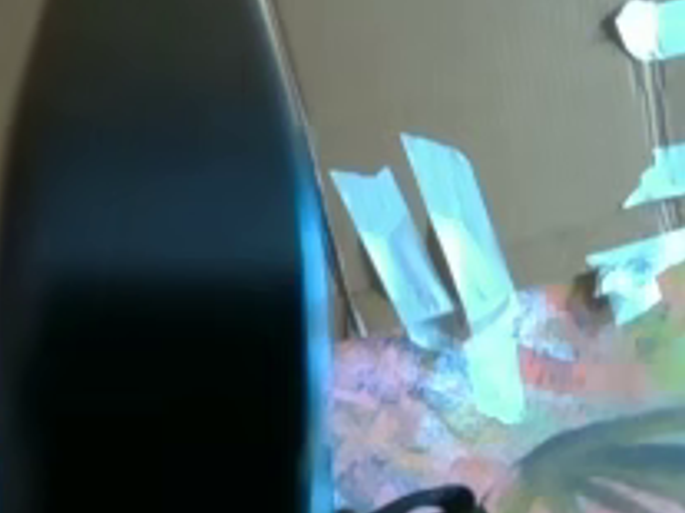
Depth reading at the phone near <150, 329>, in centimeters? A rough figure will do.
Answer:
5
Please report the distance between the lens and point <504, 471>. (in centimeters) A rough figure will do.
Answer:
116
Point <428, 332> — depth, in centimeters? A rough figure will do.
Answer:
107
what is distance of point <405, 243> to the camera
(in centimeters) A rough figure will do.
Answer:
103
Please report the distance between the lens and point <627, 186>. (in centimeters) A rough figure will do.
Answer:
104
